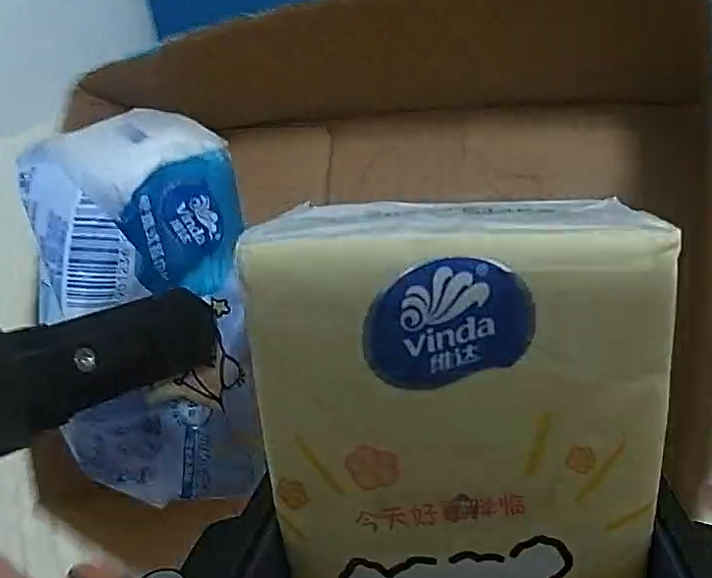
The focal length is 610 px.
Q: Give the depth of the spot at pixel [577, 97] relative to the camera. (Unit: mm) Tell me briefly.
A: Depth: 257 mm.
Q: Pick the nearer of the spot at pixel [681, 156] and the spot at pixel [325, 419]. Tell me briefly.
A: The spot at pixel [325, 419], by the look of it.
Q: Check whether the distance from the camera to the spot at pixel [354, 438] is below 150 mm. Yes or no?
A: yes
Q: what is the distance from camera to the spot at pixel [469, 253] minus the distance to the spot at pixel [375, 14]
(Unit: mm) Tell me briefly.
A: -148 mm, approximately.
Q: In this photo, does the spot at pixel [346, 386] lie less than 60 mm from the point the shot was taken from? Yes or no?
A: no
